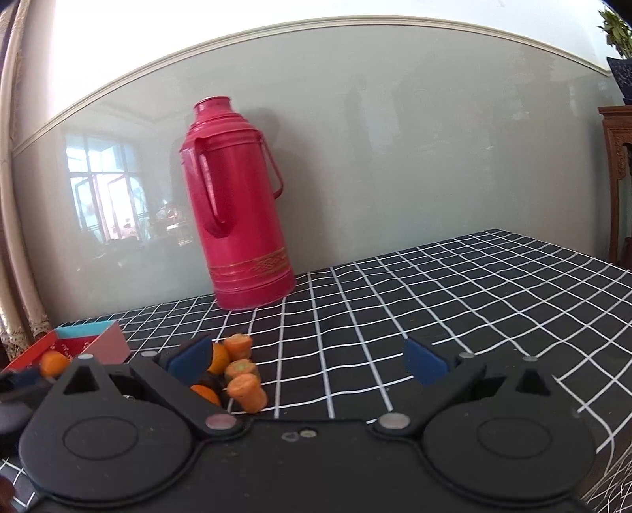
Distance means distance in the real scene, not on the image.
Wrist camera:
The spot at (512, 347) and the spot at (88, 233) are 80.8 centimetres apart.
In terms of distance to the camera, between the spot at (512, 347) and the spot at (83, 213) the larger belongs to the spot at (83, 213).
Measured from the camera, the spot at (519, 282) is 32.8 centimetres away.
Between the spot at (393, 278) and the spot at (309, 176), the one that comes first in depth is the spot at (393, 278).
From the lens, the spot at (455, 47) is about 49.6 centimetres away.
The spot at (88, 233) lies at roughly 55.6 centimetres from the camera.
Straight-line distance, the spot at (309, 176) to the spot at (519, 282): 42.1 centimetres.
